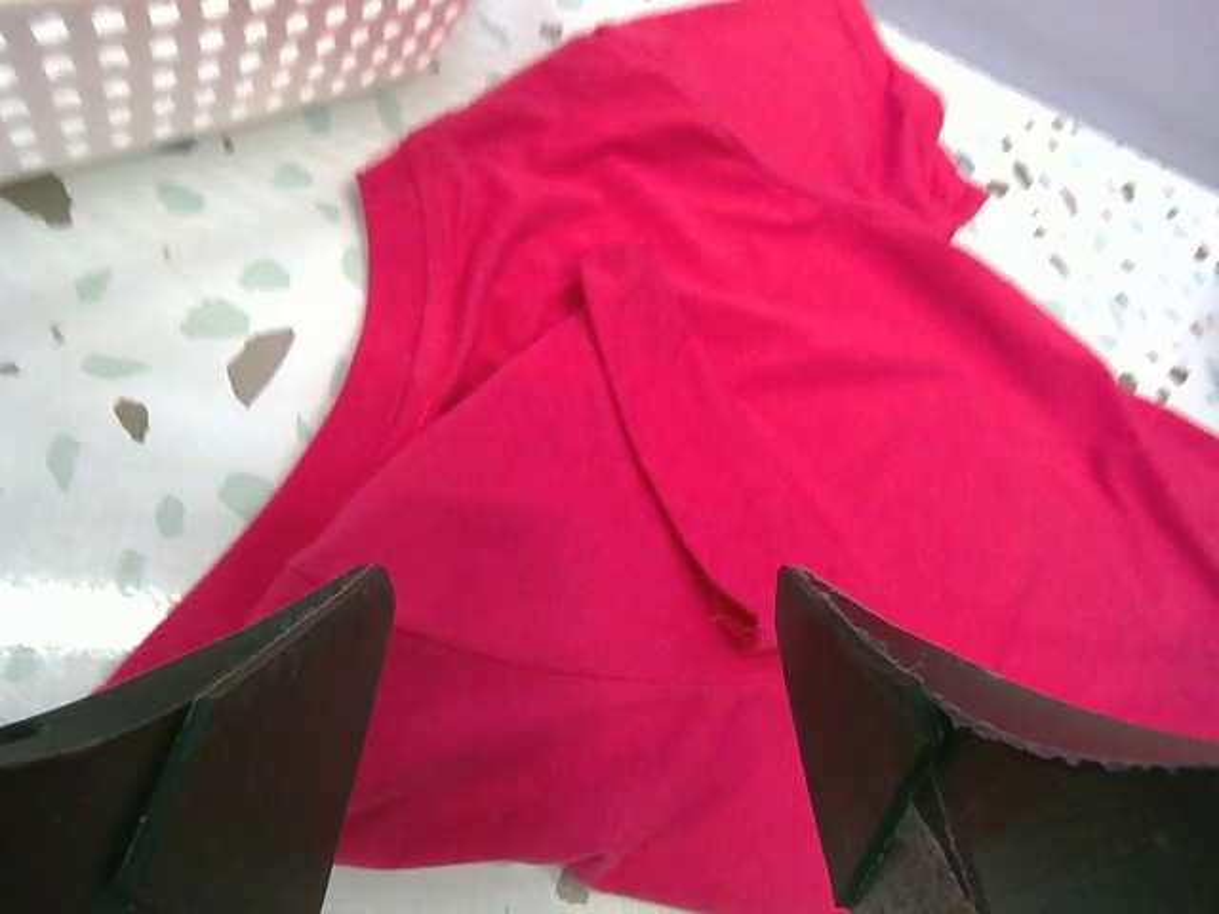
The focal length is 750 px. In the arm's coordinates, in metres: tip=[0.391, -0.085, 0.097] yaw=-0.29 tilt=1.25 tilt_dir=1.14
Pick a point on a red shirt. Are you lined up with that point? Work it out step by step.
Red shirt: pixel (682, 351)
Going straight down, the gripper lands at: (483, 639)
Error right in the picture ≈ 0.066 m
Error up in the picture ≈ 0.108 m
Picture right, in the arm's axes = (cos(yaw), sin(yaw)) = (cos(-0.29), sin(-0.29)) = (0.958, -0.286)
Picture up, in the arm's axes = (-sin(yaw), cos(yaw)) = (0.286, 0.958)
Move = error right · picture right + error up · picture up = 0.066 · (0.958, -0.286) + 0.108 · (0.286, 0.958) = (0.094, 0.085) m
Target = tip + move = (0.391, -0.085) + (0.094, 0.085) = (0.485, 0.000) m
Distance to move = √(0.094² + 0.085²) = 0.127 m
Lined up (within 0.02 m)? 0.127 ≥ 0.02, so no
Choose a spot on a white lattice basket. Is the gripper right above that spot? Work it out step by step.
White lattice basket: pixel (103, 77)
Going straight down, the gripper lands at: (483, 639)
Error right in the picture ≈ -0.112 m
Error up in the picture ≈ 0.118 m
Picture right, in the arm's axes = (cos(yaw), sin(yaw)) = (cos(-0.29), sin(-0.29)) = (0.958, -0.286)
Picture up, in the arm's axes = (-sin(yaw), cos(yaw)) = (0.286, 0.958)
Move = error right · picture right + error up · picture up = -0.112 · (0.958, -0.286) + 0.118 · (0.286, 0.958) = (-0.074, 0.145) m
Target = tip + move = (0.391, -0.085) + (-0.074, 0.145) = (0.317, 0.060) m
Distance to move = √((-0.074)² + 0.145²) = 0.163 m
Lined up (within 0.02 m)? 0.163 ≥ 0.02, so no
